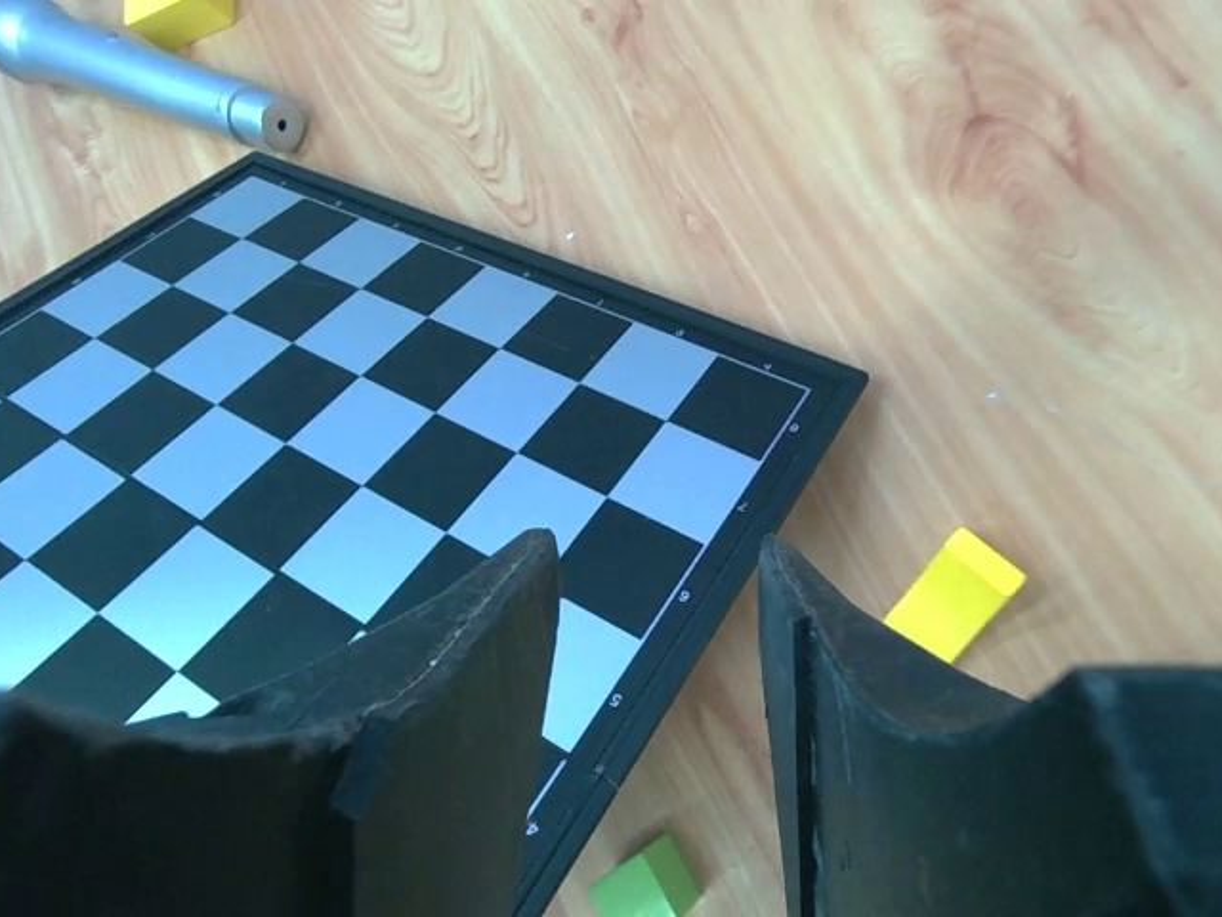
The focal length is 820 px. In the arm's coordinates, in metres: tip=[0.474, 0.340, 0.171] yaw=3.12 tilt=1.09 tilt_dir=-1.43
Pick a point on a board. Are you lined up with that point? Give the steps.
Board: at (231, 438)
Where the gripper would land if lowered straight down: (801, 581)
Error right in the image ≈ -0.185 m
Error up in the image ≈ 0.049 m
Image right, in the arm's axes = (cos(yaw), sin(yaw)) = (cos(3.12), sin(3.12)) = (-1.000, 0.022)
Image up, in the arm's axes = (-sin(yaw), cos(yaw)) = (-0.022, -1.000)
Move = error right · image right + error up · image up = -0.185 · (-1.000, 0.022) + 0.049 · (-0.022, -1.000) = (0.184, -0.053) m
New position = tip + move = (0.474, 0.340) + (0.184, -0.053) = (0.658, 0.287) m
Distance to move = √(0.184² + (-0.053)²) = 0.191 m
Lined up (within 0.02 m)? 0.191 ≥ 0.02, so no
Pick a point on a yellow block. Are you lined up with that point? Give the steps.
Yellow block: at (967, 583)
Where the gripper would land if lowered straight down: (801, 581)
Error right in the image ≈ 0.056 m
Error up in the image ≈ -0.003 m
Image right, in the arm's axes = (cos(yaw), sin(yaw)) = (cos(3.12), sin(3.12)) = (-1.000, 0.022)
Image up, in the arm's axes = (-sin(yaw), cos(yaw)) = (-0.022, -1.000)
Move = error right · image right + error up · image up = 0.056 · (-1.000, 0.022) + (-0.003) · (-0.022, -1.000) = (-0.056, 0.004) m
New position = tip + move = (0.474, 0.340) + (-0.056, 0.004) = (0.418, 0.344) m
Distance to move = √((-0.056)² + 0.004²) = 0.056 m
Lined up (within 0.02 m)? 0.056 ≥ 0.02, so no
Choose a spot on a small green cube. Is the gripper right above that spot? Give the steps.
Small green cube: at (657, 864)
Where the gripper would land if lowered straight down: (801, 581)
Error right in the image ≈ -0.049 m
Error up in the image ≈ -0.095 m
Image right, in the arm's axes = (cos(yaw), sin(yaw)) = (cos(3.12), sin(3.12)) = (-1.000, 0.022)
Image up, in the arm's axes = (-sin(yaw), cos(yaw)) = (-0.022, -1.000)
Move = error right · image right + error up · image up = -0.049 · (-1.000, 0.022) + (-0.095) · (-0.022, -1.000) = (0.051, 0.094) m
New position = tip + move = (0.474, 0.340) + (0.051, 0.094) = (0.525, 0.434) m
Distance to move = √(0.051² + 0.094²) = 0.107 m
Lined up (within 0.02 m)? 0.107 ≥ 0.02, so no
